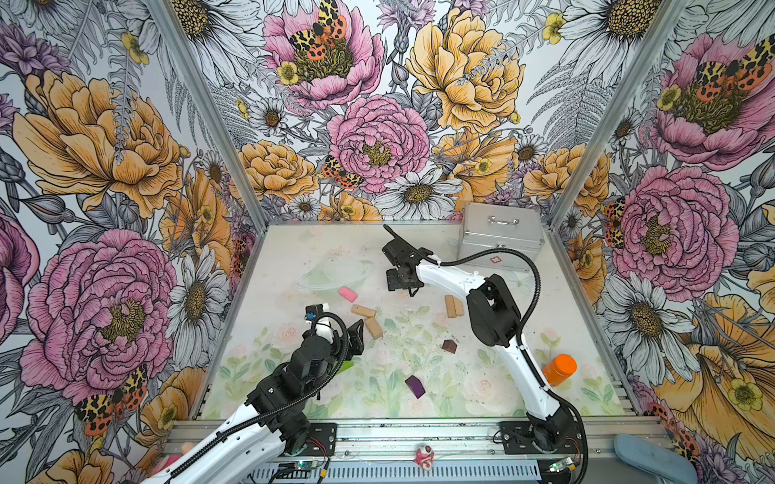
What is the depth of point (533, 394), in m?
0.646
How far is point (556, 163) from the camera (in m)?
1.076
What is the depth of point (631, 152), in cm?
87.4
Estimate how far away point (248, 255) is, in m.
1.192
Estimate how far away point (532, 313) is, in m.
0.602
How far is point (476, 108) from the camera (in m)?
0.927
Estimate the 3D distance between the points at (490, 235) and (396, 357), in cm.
48.0
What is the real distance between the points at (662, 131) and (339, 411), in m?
1.090
